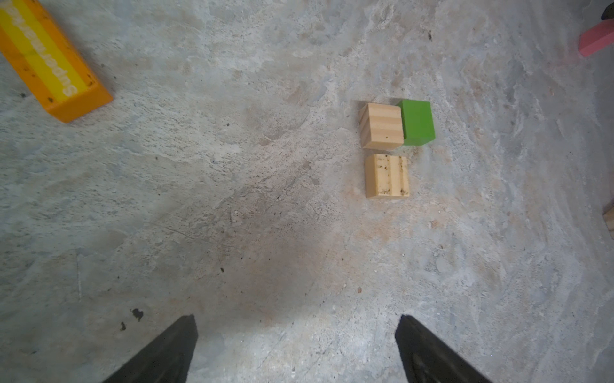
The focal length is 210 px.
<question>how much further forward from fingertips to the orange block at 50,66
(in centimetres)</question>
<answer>7.4</answer>
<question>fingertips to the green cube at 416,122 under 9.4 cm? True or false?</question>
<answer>False</answer>
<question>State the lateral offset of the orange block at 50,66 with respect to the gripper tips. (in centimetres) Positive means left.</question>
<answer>13.0</answer>
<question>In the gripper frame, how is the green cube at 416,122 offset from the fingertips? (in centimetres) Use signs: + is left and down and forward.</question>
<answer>(-10.1, -6.5, 12.3)</answer>
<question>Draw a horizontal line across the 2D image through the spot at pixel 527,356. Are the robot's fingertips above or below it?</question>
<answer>Above</answer>
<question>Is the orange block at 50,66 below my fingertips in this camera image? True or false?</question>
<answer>False</answer>
